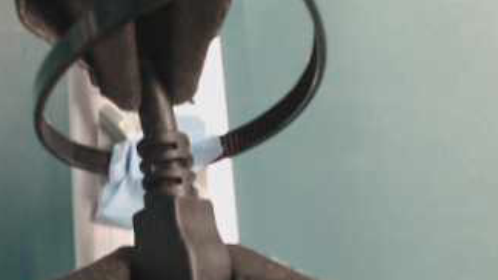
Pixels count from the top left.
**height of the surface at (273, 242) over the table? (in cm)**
0.0cm

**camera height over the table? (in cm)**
19.5cm

